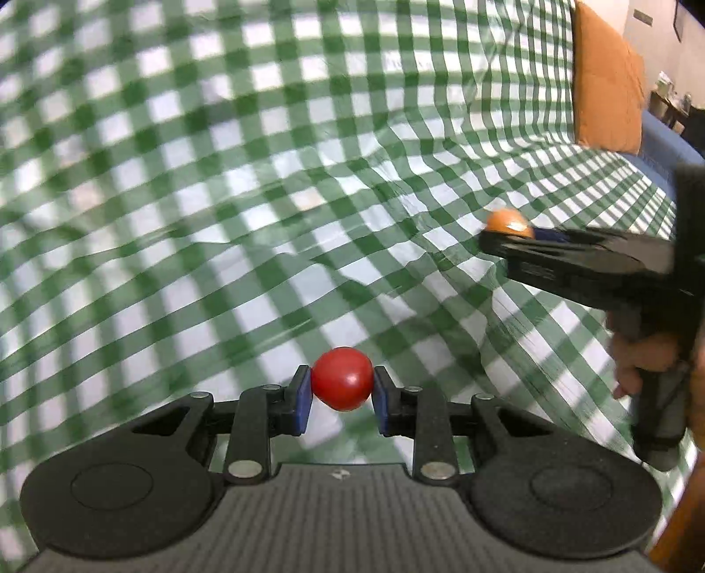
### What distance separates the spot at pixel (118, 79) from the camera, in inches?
8.7

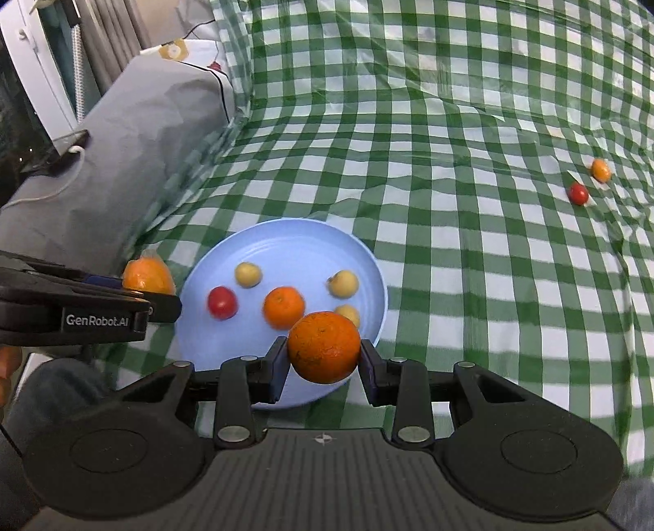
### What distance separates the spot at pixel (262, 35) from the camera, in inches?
17.6

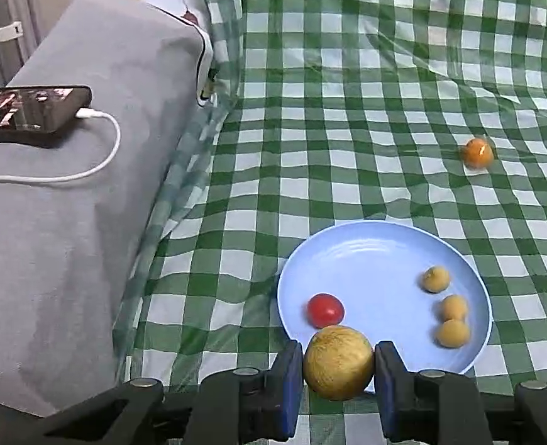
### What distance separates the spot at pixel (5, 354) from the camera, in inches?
9.7

